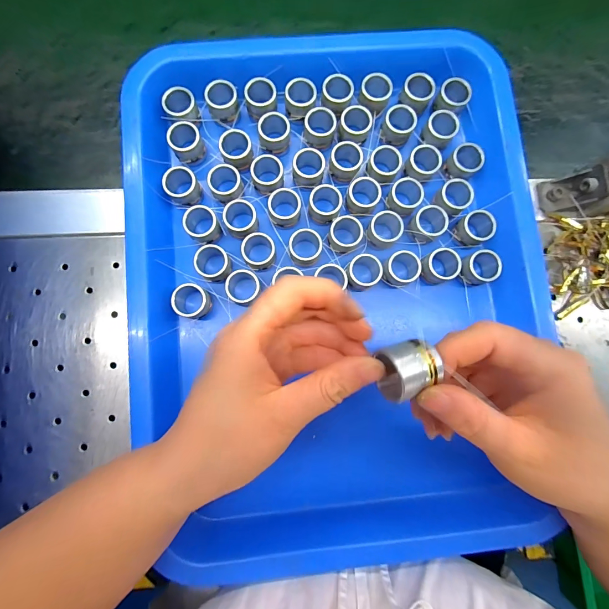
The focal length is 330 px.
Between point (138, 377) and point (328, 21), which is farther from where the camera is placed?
point (328, 21)

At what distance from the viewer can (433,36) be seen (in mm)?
265

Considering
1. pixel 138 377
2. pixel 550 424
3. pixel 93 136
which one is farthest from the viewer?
pixel 93 136

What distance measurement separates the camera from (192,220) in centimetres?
26.1

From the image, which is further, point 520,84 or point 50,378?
point 520,84

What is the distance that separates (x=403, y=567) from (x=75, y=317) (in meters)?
0.30

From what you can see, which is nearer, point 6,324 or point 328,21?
point 6,324

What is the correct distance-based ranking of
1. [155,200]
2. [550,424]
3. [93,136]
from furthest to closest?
[93,136], [155,200], [550,424]

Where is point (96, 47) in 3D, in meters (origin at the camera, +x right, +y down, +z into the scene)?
(-0.186, -0.231, 0.296)

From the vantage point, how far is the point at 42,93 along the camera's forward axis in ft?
0.94

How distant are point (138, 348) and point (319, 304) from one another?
0.14 metres

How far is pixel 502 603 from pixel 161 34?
20.13 inches

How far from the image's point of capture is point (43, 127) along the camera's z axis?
283mm

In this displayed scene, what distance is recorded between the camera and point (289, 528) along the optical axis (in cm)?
25.1

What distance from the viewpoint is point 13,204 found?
0.27 metres

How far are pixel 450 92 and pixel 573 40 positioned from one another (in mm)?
173

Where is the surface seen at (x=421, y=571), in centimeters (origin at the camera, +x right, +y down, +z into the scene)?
(7.8, 17.8, 21.9)

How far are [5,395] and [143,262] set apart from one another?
0.15 meters

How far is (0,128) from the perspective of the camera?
278 millimetres

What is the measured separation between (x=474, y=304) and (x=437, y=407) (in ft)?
0.49

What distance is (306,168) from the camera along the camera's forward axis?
27.3 centimetres

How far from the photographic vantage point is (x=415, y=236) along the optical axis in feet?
0.86

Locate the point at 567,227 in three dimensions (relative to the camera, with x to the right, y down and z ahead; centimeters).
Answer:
(22.2, -6.5, 27.8)
